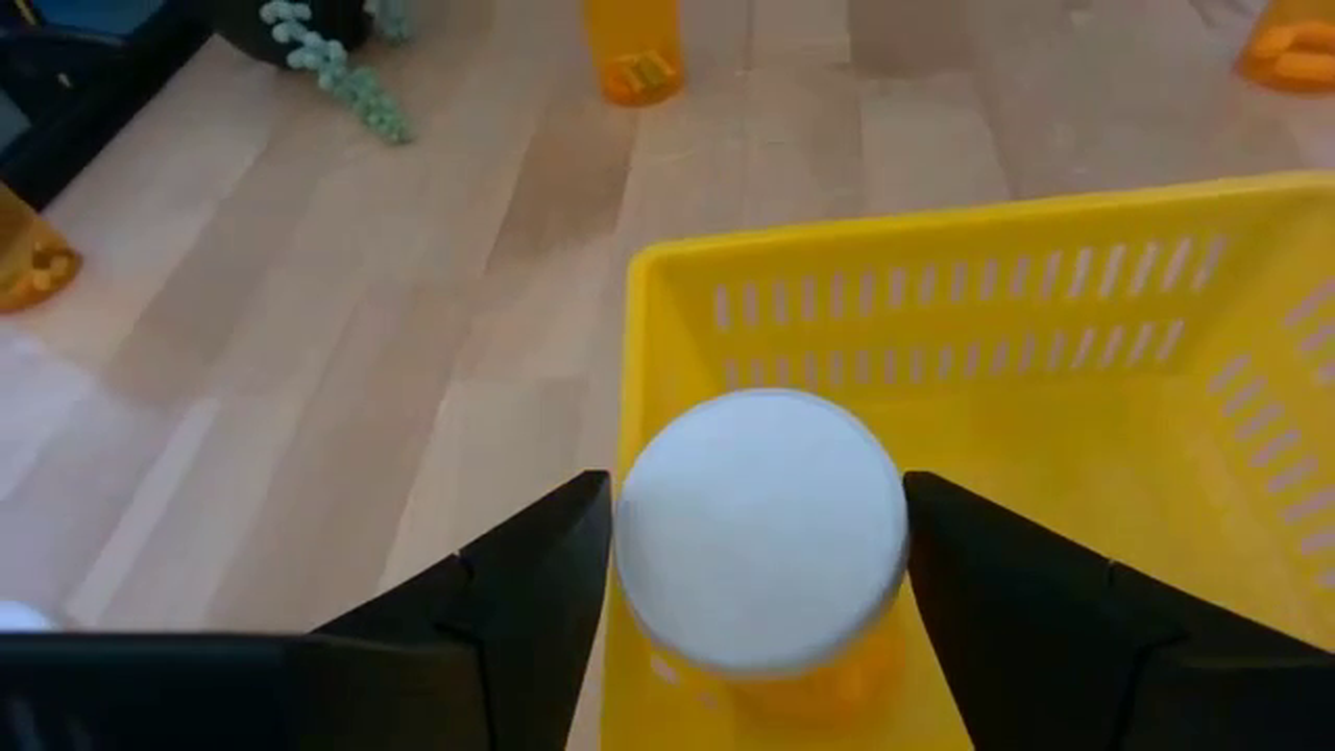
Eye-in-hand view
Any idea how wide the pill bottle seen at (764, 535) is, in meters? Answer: 0.041m
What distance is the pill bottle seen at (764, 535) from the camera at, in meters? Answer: 0.095m
